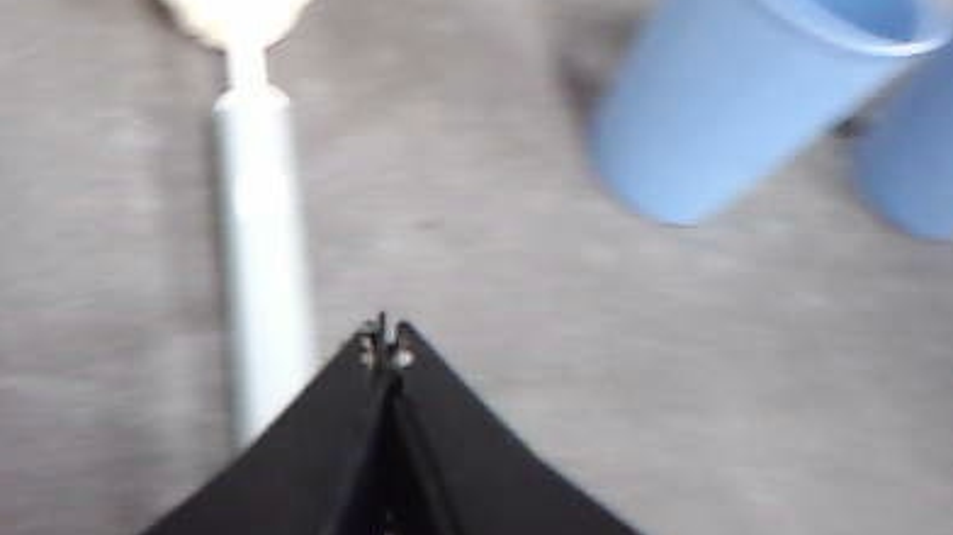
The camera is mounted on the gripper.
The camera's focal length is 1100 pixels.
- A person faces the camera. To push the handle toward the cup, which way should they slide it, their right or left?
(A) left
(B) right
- A
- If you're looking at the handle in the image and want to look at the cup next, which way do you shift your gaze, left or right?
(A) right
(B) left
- A
